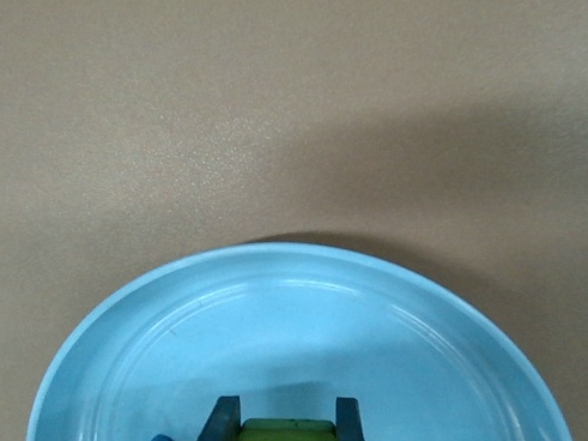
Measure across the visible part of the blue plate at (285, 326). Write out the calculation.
Physical size ≈ 16.7 cm
Edge pixels: (57, 355), (556, 405)
Apparent size = √((556 - 57)² + (405 - 355)²) = 501 px
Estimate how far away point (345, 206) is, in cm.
16.7
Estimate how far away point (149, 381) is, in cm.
18.4
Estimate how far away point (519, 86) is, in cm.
15.3
